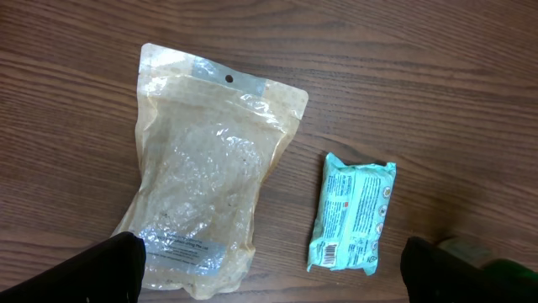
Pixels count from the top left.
Query: Hey, is the teal packet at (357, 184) within 3 in of your fingertips right now? (yes/no)
Result: No
